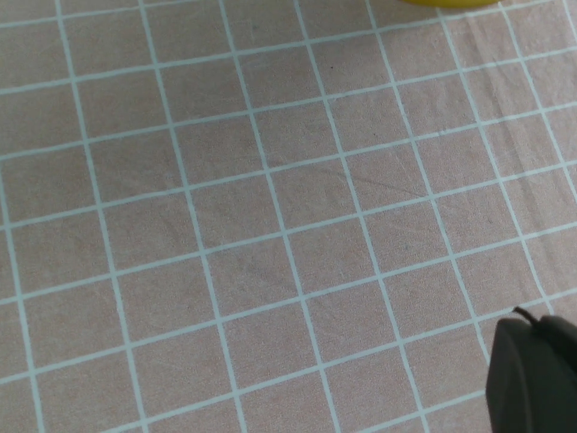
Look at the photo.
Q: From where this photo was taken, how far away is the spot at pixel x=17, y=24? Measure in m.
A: 0.332
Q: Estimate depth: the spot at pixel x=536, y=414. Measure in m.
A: 0.083
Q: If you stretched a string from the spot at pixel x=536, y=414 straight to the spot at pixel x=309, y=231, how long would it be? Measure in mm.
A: 239
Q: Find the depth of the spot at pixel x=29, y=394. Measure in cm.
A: 27.7
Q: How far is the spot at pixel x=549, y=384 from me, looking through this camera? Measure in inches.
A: 3.5
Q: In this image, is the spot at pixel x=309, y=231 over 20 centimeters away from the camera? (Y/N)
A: Y.
